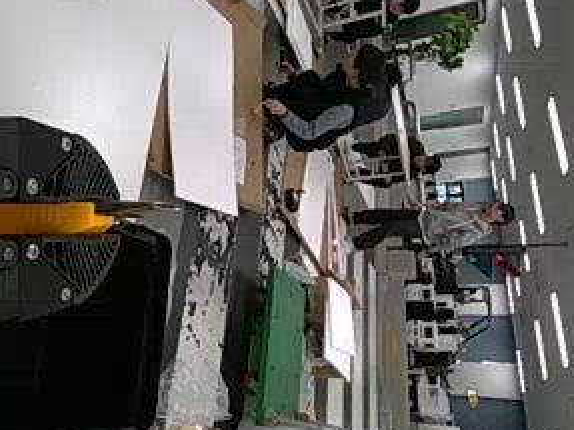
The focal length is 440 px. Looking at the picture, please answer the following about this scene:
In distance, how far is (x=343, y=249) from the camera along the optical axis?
464.7 cm

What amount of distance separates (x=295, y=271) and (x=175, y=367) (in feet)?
5.218

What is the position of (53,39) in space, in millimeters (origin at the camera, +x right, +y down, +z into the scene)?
(-271, -204, 481)

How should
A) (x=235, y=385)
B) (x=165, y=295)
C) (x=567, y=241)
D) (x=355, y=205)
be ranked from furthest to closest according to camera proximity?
1. (x=567, y=241)
2. (x=355, y=205)
3. (x=235, y=385)
4. (x=165, y=295)

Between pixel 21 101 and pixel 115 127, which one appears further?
pixel 115 127

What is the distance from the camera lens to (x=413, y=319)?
8606 mm

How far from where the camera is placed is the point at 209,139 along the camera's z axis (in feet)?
7.102

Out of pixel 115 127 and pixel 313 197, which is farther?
pixel 313 197

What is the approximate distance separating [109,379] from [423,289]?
8835 mm

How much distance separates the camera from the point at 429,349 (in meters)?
8.548

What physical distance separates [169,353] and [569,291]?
653.6cm

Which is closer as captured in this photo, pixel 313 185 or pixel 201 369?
pixel 201 369

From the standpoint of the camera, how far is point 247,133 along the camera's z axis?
8.505 ft

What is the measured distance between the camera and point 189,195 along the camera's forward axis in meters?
1.956

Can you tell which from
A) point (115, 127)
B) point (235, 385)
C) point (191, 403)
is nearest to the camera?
point (115, 127)

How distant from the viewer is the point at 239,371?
235.8 cm

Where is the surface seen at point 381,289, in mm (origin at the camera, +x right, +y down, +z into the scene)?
(1367, 1093, 6520)

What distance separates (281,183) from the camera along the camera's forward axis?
317.2 centimetres

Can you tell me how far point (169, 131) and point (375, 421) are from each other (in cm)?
505.7

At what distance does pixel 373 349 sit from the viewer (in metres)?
5.761

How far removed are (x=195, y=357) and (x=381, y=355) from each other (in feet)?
15.392

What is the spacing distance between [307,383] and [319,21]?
11.105ft

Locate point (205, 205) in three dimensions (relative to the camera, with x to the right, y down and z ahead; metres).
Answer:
(-0.398, -0.048, 2.068)
